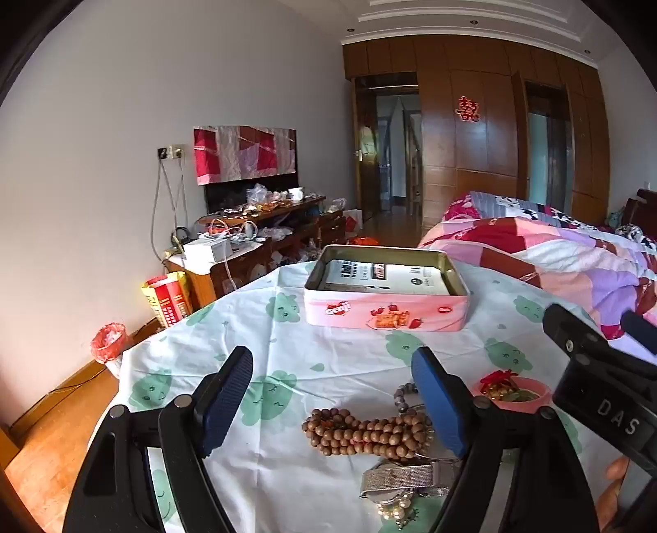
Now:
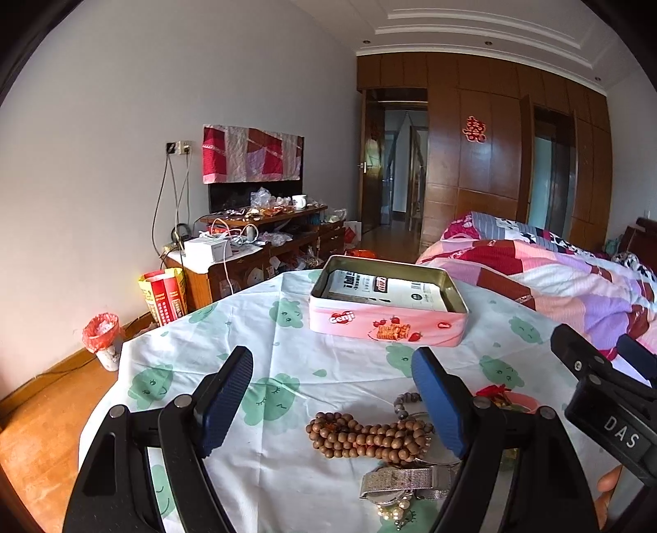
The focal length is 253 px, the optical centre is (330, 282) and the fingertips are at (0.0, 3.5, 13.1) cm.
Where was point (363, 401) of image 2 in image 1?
[362, 394]
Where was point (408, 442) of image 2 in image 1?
[407, 437]
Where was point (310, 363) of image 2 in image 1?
[307, 358]
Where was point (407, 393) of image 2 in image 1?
[407, 384]
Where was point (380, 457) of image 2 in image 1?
[378, 454]
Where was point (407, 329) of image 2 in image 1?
[406, 315]
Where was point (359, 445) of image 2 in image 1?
[356, 442]
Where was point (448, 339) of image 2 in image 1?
[450, 323]
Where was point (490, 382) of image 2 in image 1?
[496, 367]
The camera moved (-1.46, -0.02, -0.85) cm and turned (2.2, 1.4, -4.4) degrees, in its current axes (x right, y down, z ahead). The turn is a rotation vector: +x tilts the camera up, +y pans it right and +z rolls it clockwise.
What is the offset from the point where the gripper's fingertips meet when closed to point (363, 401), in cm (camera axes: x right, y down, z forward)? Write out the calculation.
In image 1: (362, 394)
Lens distortion: too large to triangulate
Depth by eye ≈ 21.1 cm
Right of the camera ≈ 3.0 cm
Down from the camera ≈ 10.8 cm
Offset = (right, down, depth) − fingertips = (3.0, 10.8, 21.1) − (0.0, 3.5, 13.1) = (3.0, 7.3, 8.0) cm
If I closed now, would that point be between the fingertips? no
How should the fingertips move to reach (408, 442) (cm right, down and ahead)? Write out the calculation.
In image 1: (407, 437)
Lens distortion: too large to triangulate
Depth by eye ≈ 13.7 cm
Right of the camera ≈ 5.1 cm
Down from the camera ≈ 10.5 cm
Offset = (right, down, depth) − fingertips = (5.1, 10.5, 13.7) − (0.0, 3.5, 13.1) = (5.1, 7.0, 0.6) cm
If I closed now, would that point be between the fingertips? no
